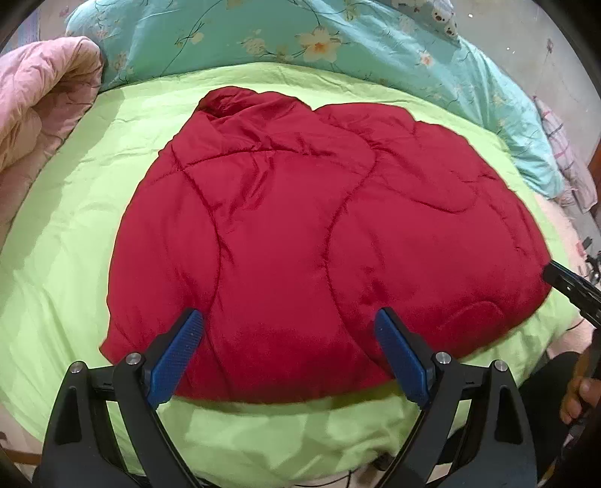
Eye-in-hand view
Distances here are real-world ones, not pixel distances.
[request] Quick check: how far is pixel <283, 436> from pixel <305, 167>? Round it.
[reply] 20 centimeters
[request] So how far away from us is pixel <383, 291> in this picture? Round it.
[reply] 12 centimeters
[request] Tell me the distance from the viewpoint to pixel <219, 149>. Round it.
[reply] 17 centimeters
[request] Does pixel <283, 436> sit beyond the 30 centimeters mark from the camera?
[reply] no
